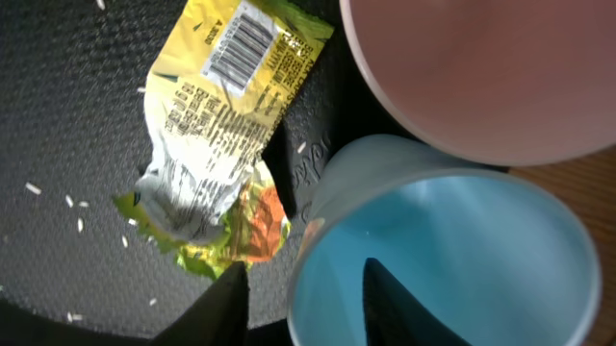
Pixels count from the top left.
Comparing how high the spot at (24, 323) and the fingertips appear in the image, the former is lower.
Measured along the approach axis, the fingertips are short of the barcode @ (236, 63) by 52 mm.
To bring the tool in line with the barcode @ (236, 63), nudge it left.
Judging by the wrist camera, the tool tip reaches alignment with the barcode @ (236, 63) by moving up.
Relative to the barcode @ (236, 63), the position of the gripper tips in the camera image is lower.
